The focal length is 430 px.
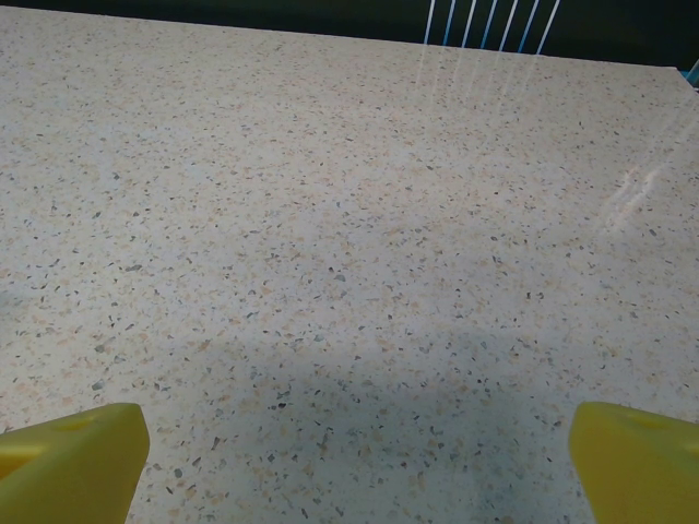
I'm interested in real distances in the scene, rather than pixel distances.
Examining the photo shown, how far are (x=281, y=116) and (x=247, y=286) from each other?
14.9 centimetres

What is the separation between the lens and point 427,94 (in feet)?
1.099

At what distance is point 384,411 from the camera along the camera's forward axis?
17.2 centimetres

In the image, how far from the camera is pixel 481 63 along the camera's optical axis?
375mm

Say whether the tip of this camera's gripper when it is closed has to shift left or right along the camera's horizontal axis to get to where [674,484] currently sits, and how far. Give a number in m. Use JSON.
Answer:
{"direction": "right", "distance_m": 0.048}

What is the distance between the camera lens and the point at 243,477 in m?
0.153

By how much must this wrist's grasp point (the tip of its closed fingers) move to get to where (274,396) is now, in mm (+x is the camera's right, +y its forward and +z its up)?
(-32, 80, -18)

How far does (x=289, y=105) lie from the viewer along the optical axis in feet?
1.022

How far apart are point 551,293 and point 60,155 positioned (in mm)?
294

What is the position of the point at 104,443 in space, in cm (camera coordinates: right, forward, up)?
(-4.7, 8.0, -3.4)

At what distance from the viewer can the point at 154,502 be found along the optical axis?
14.6cm

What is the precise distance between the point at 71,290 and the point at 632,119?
398 millimetres

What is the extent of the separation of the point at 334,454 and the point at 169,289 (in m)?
0.108

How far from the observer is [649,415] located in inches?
3.20

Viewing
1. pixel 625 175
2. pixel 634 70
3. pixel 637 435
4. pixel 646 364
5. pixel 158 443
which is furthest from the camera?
pixel 634 70

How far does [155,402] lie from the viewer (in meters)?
0.168

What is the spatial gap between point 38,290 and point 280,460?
139mm

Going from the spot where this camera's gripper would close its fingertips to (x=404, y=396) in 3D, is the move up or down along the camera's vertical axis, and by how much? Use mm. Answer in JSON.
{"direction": "down", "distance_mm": 19}

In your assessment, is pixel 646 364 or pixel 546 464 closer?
pixel 546 464

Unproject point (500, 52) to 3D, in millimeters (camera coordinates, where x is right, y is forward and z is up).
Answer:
(138, 391, 197)

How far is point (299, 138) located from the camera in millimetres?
287

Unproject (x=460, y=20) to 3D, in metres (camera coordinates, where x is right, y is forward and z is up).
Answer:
(0.103, 0.399, 0.232)

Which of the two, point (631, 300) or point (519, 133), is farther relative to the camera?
point (519, 133)

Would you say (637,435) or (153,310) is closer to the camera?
(637,435)

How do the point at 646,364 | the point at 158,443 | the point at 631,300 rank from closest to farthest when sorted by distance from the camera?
the point at 158,443 → the point at 646,364 → the point at 631,300

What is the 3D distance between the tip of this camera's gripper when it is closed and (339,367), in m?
0.091

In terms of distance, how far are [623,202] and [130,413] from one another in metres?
0.289
